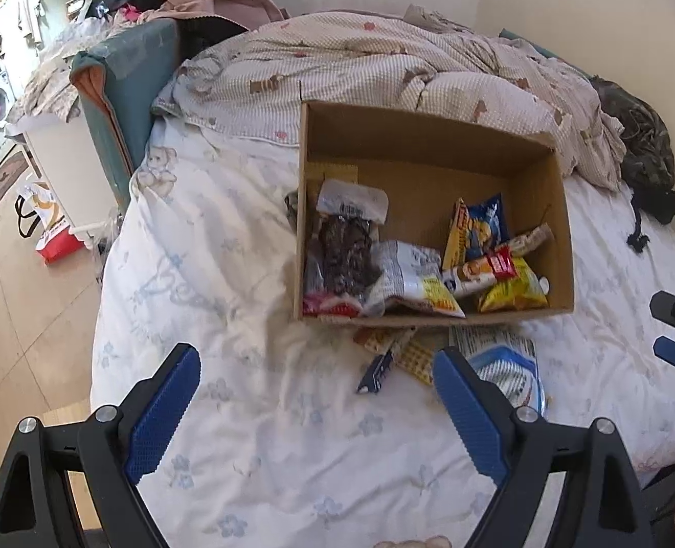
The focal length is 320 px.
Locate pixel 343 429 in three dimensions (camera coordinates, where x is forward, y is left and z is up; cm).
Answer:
(24.8, -0.7, -13.4)

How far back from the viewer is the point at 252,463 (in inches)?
8.57

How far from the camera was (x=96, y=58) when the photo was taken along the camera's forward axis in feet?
0.862

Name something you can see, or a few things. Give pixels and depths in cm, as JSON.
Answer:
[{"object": "white bear-print sheet", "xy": [263, 472], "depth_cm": 21.4}, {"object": "white-blue bag", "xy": [503, 364], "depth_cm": 24.4}, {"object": "dark bar", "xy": [375, 374], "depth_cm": 26.8}, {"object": "checked duvet", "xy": [365, 63], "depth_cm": 52.5}, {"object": "yellow wafer", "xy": [416, 362], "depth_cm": 28.7}, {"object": "open cardboard box", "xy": [564, 221], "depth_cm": 27.2}]

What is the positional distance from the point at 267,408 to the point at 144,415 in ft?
0.653

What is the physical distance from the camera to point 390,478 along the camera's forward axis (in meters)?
0.223

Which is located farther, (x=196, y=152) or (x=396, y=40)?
(x=396, y=40)

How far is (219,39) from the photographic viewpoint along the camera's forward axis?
26.04 inches

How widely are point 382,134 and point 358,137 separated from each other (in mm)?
25

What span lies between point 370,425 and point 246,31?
0.969m

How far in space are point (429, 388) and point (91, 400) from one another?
0.340 m

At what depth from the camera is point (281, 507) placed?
0.198 m

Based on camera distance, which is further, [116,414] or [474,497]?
[474,497]

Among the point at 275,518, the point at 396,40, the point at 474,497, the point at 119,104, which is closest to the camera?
the point at 275,518

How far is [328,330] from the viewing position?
304 mm

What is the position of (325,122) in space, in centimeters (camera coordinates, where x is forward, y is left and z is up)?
(26.9, 0.9, 14.1)

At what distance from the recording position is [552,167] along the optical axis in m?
0.282

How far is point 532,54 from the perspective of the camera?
778 mm
